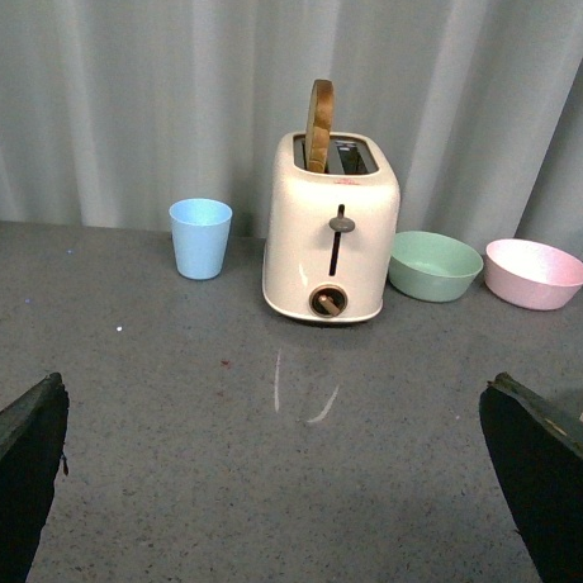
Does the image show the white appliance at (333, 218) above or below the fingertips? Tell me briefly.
The white appliance at (333, 218) appears above the fingertips in the image.
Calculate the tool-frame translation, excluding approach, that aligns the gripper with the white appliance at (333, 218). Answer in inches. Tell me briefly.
You'd move 3.6 inches right and 4.5 inches down.
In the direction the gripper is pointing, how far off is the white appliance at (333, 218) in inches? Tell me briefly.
Something like 14.4 inches.
